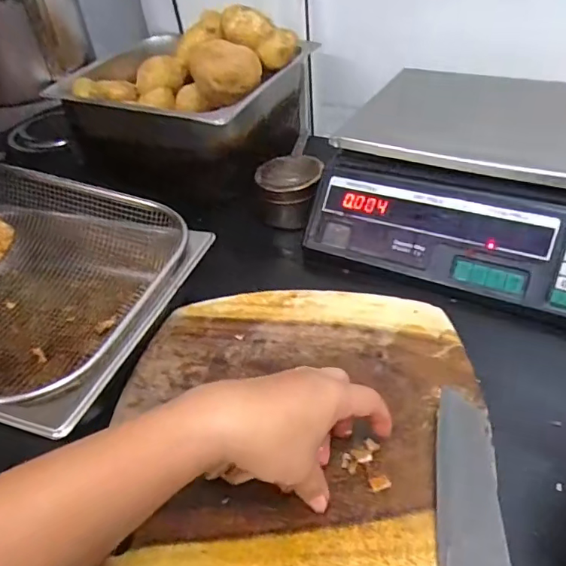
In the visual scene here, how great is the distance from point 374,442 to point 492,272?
219mm

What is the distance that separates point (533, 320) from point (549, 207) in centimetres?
10.8

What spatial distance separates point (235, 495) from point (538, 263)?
34.2 cm

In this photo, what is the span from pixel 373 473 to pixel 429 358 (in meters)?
0.120

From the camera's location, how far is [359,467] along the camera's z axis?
0.356m

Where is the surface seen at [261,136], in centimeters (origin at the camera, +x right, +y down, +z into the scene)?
(-2.9, -19.9, 66.3)

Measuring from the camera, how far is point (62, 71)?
2.444 ft

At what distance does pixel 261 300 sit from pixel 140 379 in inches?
5.51

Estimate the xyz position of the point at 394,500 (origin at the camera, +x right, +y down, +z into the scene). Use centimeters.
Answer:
(7.7, 15.1, 33.9)

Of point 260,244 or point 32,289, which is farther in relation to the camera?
point 260,244

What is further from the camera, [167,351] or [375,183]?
[375,183]

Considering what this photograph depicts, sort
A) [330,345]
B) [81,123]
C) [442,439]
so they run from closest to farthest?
[442,439], [330,345], [81,123]

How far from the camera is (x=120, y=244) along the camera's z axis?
570 millimetres

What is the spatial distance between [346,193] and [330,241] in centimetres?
5.8

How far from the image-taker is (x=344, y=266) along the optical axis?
542 millimetres

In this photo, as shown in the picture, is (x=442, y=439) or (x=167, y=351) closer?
(x=442, y=439)

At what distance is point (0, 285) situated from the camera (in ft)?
1.810

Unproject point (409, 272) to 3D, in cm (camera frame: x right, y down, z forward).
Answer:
(13.2, -1.1, 51.2)

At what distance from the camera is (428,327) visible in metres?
0.449

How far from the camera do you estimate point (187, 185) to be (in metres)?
0.697

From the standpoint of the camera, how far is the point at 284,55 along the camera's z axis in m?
0.641

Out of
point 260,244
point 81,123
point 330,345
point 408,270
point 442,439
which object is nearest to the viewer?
point 442,439

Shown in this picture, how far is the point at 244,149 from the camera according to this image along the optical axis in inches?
25.30
